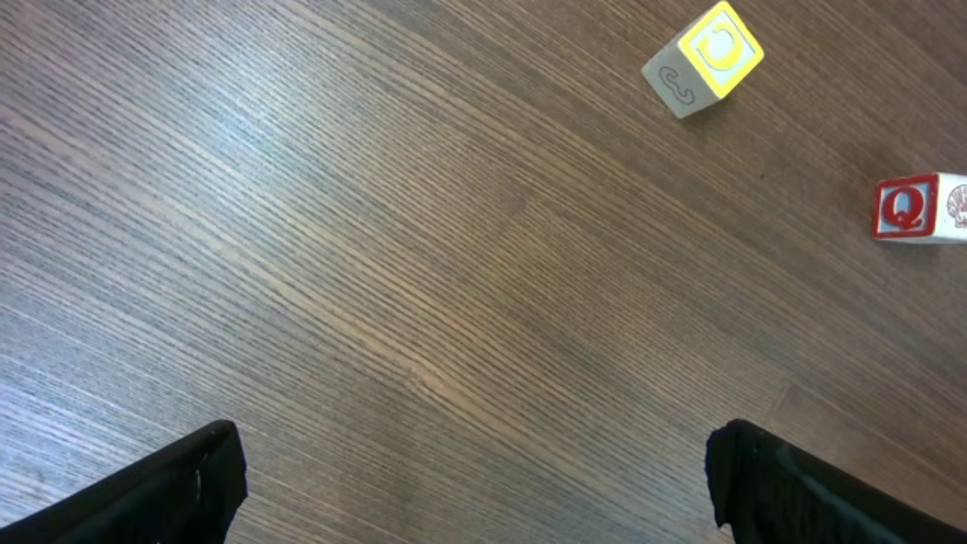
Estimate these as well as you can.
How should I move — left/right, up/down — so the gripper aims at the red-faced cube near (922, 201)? 0.205 m right, 0.002 m up
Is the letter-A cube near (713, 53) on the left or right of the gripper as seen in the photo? right
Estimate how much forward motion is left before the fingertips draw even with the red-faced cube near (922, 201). ~0.149 m
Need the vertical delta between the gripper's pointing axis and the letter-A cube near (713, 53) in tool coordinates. 0.065 m up
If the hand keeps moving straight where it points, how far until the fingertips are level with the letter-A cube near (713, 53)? ~0.147 m
